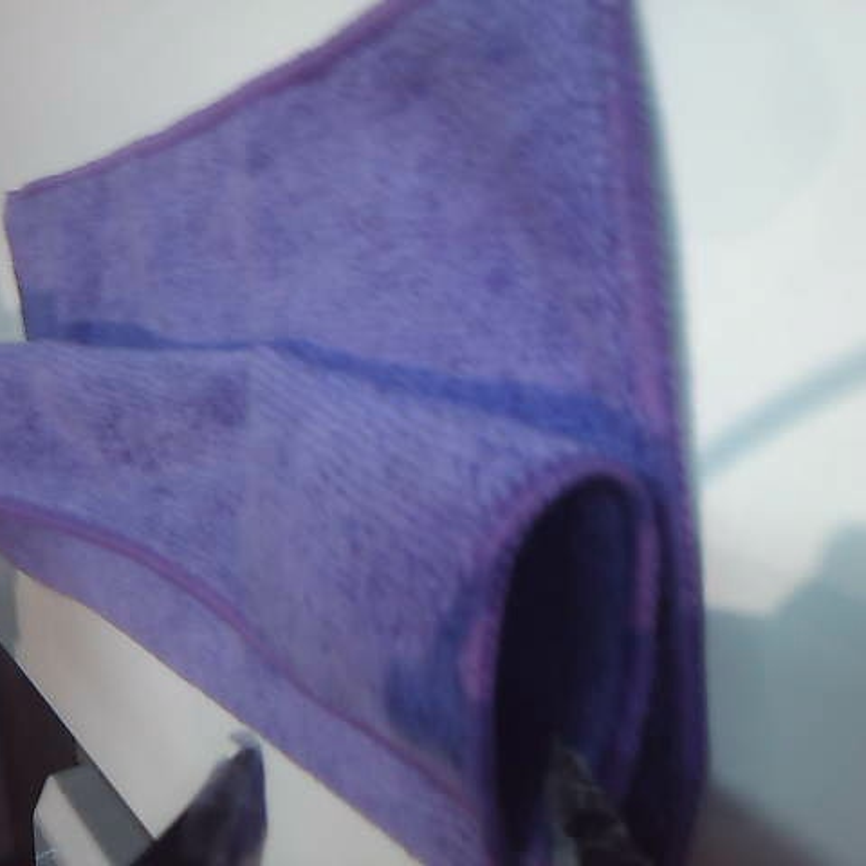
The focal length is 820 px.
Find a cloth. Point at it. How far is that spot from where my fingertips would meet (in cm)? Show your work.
Where the fingertips would meet: at (410, 749), depth ≈ 9.6 cm
Cloth: at (329, 423), depth ≈ 15.1 cm
Forward = object depth - fingertip depth = 15.1 - 9.6 = 5.5 cm
Right of the fingertips ≈ -2.0 cm
Down from the fingertips ≈ -3.9 cm
Distance = √(forward² + right² + down²) = √(5.5² + (-2.0)² + (-3.9)²) = 7.0 cm
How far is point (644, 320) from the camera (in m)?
0.11
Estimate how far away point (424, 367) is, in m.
0.14
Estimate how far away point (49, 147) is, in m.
0.29
